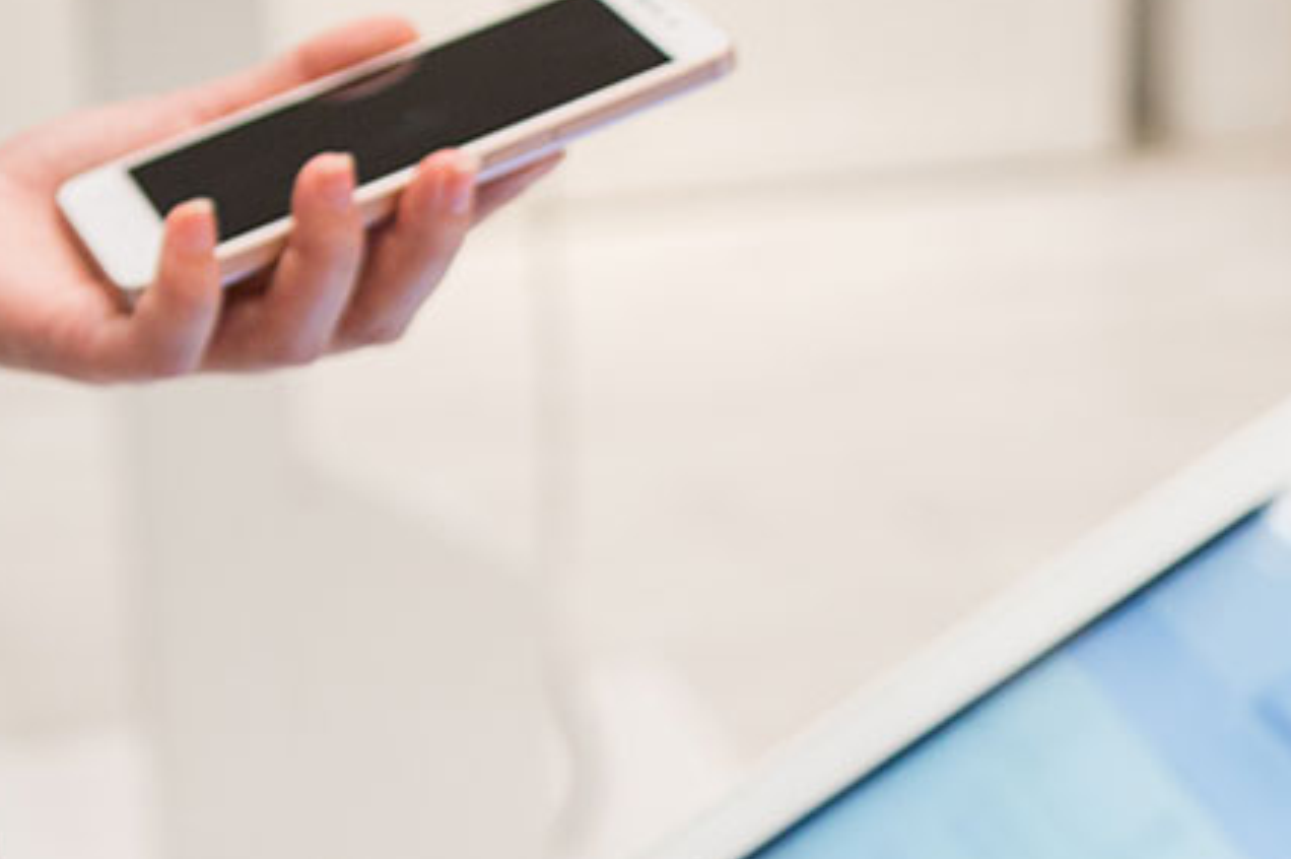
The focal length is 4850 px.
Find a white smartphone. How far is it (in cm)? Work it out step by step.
Position in the image: (403, 120)
Edge pixels: (74, 229), (707, 22)
Size in the image = sqrt((707 - 74)^2 + (229 - 22)^2) = 666 px
Actual size: about 13.9 cm
Depth = focal length * actual size / size in the image = 4850 * 13.9 / 666 = 101.2 cm
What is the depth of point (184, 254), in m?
0.97
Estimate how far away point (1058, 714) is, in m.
0.90
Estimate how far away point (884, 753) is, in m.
0.91
